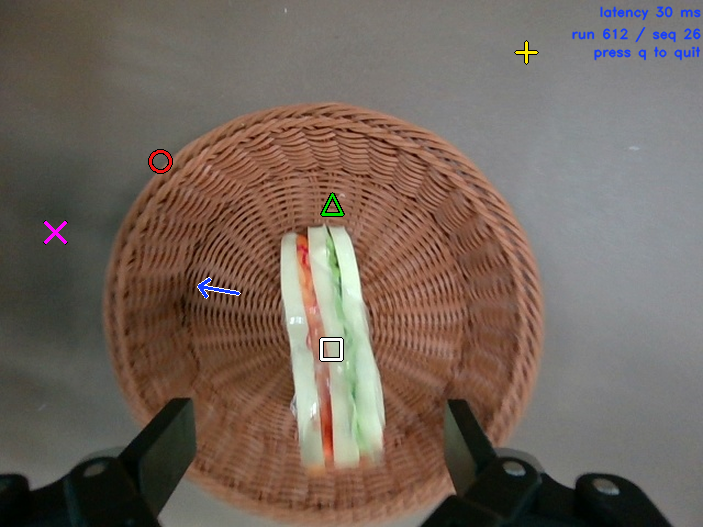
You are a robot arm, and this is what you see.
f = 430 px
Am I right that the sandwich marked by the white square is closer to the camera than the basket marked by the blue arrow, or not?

yes

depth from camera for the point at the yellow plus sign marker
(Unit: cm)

29.7 centimeters

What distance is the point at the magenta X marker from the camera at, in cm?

33.6 centimeters

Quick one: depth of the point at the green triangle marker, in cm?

31.0 centimeters

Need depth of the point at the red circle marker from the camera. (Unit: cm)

32.2 centimeters

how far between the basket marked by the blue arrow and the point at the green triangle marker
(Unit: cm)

12.1 centimeters

